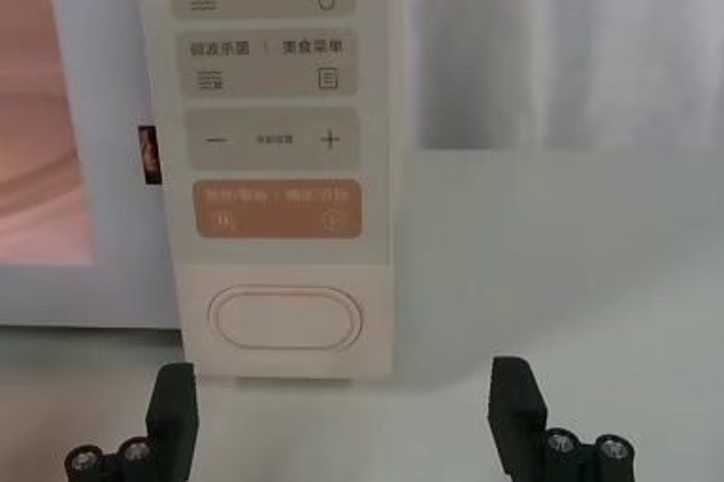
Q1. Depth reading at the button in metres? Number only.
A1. 0.279

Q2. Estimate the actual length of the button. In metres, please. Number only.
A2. 0.057

